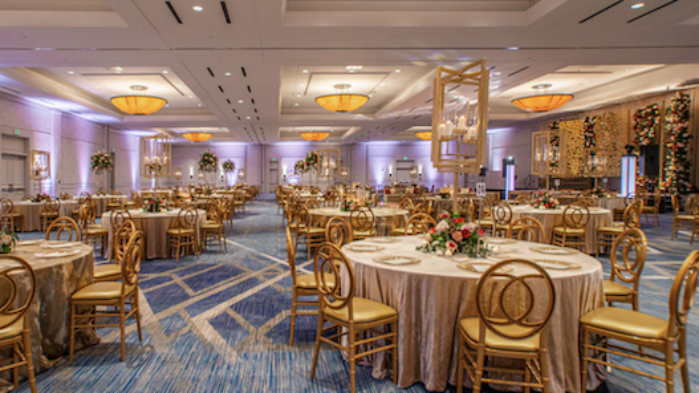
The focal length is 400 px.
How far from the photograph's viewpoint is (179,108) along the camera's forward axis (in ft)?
50.0

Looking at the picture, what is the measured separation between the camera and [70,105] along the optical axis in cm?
1264

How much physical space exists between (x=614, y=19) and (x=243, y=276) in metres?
6.60

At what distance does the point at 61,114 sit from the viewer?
13.8 m

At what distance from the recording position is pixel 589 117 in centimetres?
1391

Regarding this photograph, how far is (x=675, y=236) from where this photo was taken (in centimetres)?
929

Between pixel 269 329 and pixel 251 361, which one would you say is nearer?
pixel 251 361

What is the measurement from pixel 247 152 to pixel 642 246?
993 inches

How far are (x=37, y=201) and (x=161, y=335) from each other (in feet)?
31.4

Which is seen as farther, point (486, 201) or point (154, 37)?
point (486, 201)

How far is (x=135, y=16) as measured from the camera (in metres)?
5.57

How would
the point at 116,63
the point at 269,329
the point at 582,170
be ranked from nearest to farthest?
1. the point at 269,329
2. the point at 116,63
3. the point at 582,170

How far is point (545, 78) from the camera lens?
11573 mm

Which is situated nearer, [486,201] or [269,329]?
[269,329]

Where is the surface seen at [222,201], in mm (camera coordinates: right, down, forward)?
(-2784, 100, 8607)

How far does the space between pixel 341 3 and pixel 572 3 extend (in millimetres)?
3205

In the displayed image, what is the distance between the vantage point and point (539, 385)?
2264 millimetres

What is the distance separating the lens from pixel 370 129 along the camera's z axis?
1892 cm

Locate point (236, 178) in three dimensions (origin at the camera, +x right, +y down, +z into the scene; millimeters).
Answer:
(-7567, -1198, 26456)

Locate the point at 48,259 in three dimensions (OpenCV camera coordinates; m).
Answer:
(-2.38, 0.50, 3.05)

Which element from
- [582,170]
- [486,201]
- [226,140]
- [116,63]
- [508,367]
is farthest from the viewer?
[226,140]

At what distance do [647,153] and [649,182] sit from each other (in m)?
1.25

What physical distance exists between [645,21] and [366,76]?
6.01 metres
